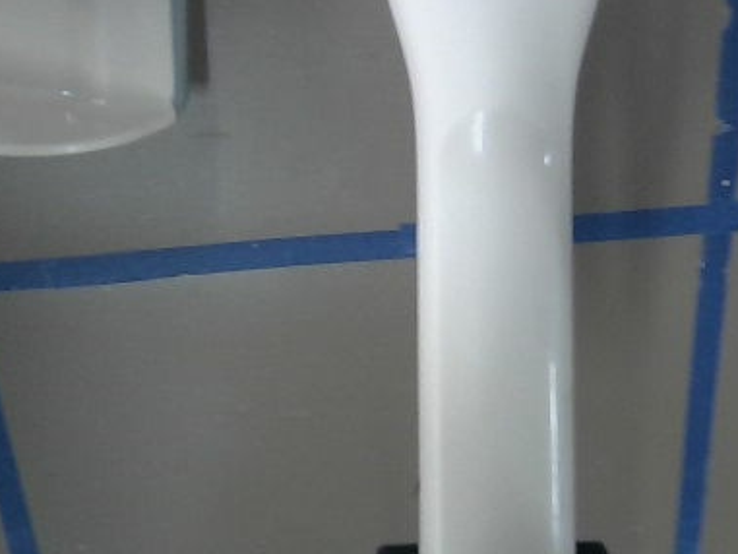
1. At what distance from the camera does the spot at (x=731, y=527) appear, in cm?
About 33 centimeters.
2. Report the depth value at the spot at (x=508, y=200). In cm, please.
About 13 centimeters.
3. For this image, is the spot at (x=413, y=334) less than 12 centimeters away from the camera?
No.
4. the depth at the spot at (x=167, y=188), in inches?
About 11 inches.
